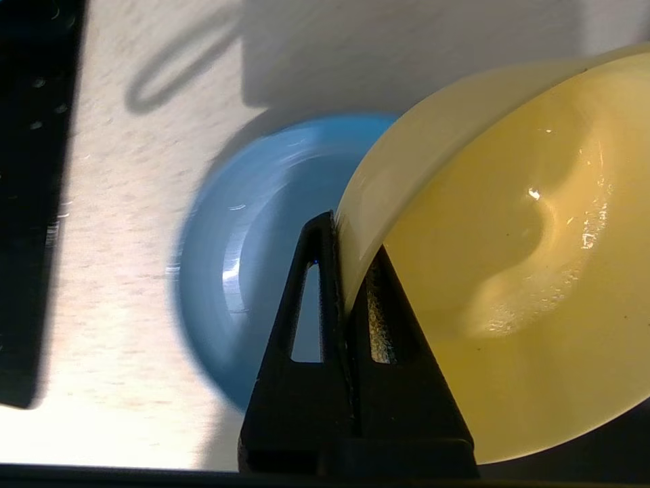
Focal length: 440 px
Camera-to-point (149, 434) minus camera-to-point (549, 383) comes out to 5 in.
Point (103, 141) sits 9 in from the camera.
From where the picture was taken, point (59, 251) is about 10 in away.
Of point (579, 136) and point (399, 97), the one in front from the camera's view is point (579, 136).
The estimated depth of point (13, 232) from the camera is 9 in.
